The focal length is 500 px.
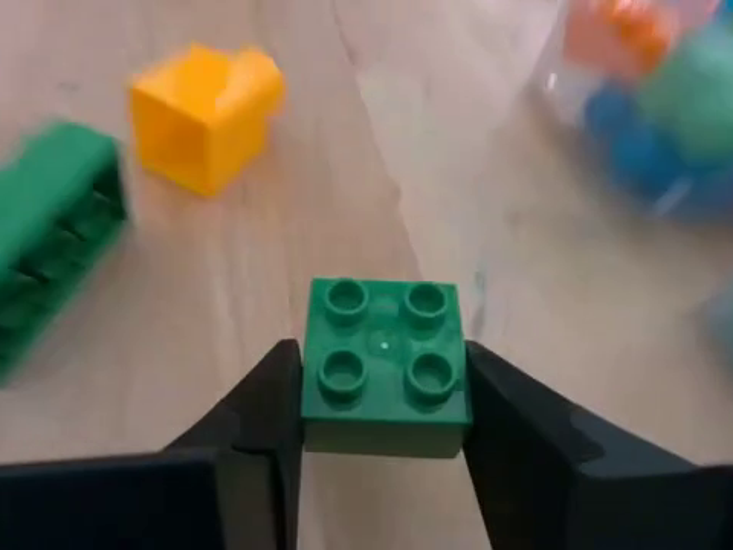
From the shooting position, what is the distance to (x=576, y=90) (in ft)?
0.866

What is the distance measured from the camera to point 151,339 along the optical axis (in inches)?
5.11

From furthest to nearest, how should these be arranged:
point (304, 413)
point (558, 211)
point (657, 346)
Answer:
point (558, 211), point (657, 346), point (304, 413)

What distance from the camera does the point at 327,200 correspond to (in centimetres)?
18.2

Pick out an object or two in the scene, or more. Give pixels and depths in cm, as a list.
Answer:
- small green four-stud plastic brick (387,367): 9.3 cm
- long green plastic brick (0,249): 10.0 cm
- yellow plastic brick (205,113): 14.5 cm

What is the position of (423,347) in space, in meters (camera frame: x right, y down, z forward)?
(0.011, 0.014, 0.097)

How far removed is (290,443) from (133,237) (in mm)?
104

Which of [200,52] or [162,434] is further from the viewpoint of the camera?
[200,52]

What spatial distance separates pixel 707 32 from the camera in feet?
0.635

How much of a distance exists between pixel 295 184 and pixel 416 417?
0.119 m

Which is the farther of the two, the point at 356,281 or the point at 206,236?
the point at 206,236

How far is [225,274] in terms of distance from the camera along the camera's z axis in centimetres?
15.0

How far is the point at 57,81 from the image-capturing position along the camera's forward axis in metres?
0.184

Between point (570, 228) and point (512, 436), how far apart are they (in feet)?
0.511

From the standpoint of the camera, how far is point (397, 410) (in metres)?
0.088

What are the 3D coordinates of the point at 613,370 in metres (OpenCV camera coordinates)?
(0.082, 0.032, 0.167)

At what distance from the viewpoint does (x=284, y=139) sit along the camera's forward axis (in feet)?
0.651

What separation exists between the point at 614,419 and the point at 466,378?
0.088 m
